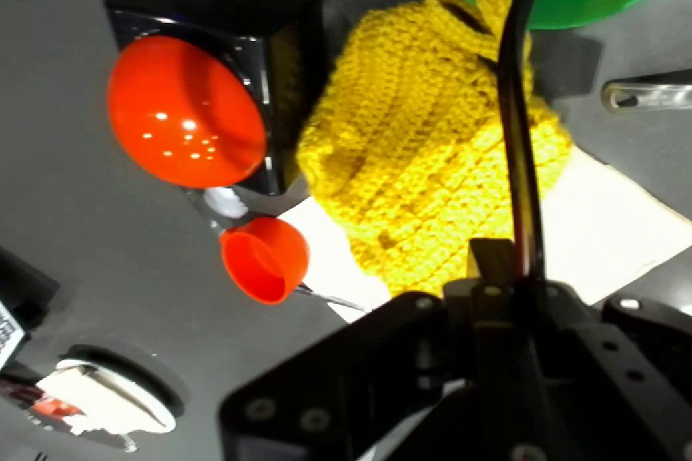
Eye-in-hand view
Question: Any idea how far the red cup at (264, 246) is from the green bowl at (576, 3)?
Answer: ~29.5 centimeters

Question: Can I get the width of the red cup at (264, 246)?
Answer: ~7.1 centimeters

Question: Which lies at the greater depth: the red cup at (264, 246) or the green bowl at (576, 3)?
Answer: the red cup

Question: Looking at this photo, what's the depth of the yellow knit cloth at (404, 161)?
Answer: ~29.8 centimeters

